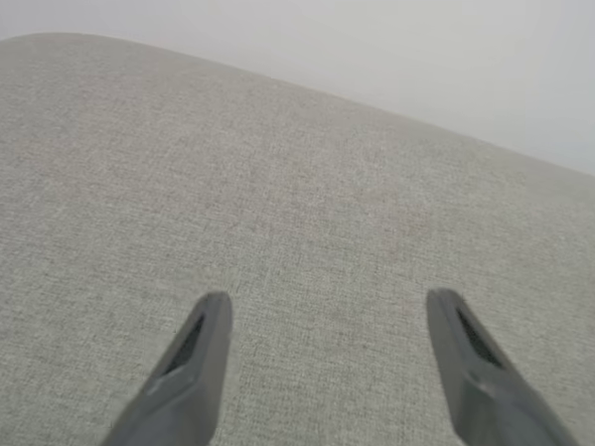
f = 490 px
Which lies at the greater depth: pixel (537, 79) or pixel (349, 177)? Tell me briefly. That's pixel (537, 79).
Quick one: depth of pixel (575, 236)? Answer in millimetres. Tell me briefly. Somewhere near 309 mm.
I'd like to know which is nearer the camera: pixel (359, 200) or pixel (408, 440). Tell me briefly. Pixel (408, 440).
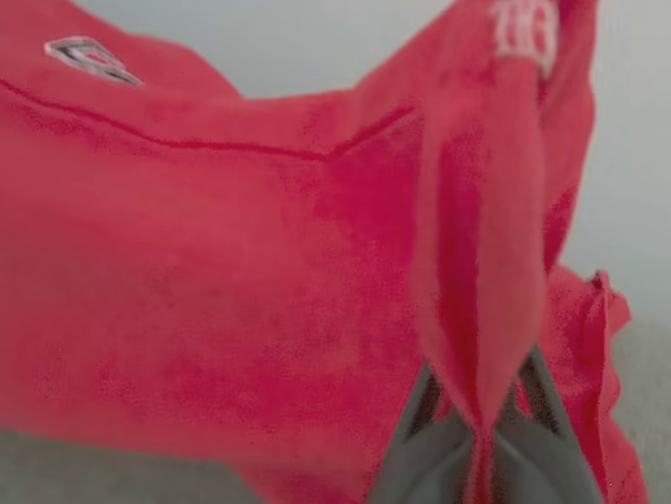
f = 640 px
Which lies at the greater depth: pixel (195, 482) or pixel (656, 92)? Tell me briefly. That's pixel (656, 92).
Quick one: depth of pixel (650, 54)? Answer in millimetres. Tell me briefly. Somewhere near 298 mm.
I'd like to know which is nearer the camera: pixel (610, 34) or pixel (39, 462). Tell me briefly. Pixel (39, 462).
